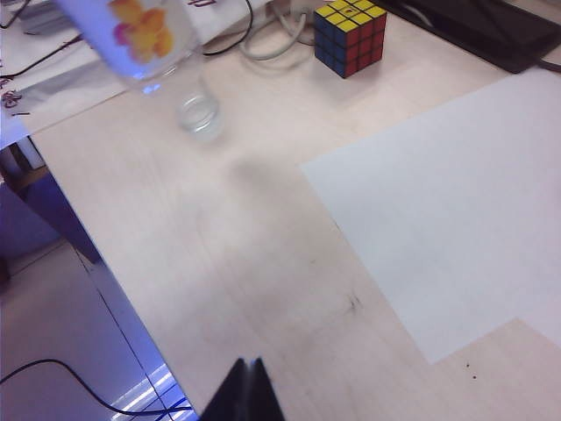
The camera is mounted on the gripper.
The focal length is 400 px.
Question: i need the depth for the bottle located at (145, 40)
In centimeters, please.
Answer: Approximately 24.2 centimeters

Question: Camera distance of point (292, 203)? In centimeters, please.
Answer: Approximately 37.0 centimeters

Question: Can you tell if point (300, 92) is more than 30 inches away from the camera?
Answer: No

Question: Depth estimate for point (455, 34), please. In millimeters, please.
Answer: Approximately 481 millimeters

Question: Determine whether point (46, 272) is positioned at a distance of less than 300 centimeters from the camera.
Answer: Yes

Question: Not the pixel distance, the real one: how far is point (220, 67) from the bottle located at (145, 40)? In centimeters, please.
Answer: Approximately 26.4 centimeters

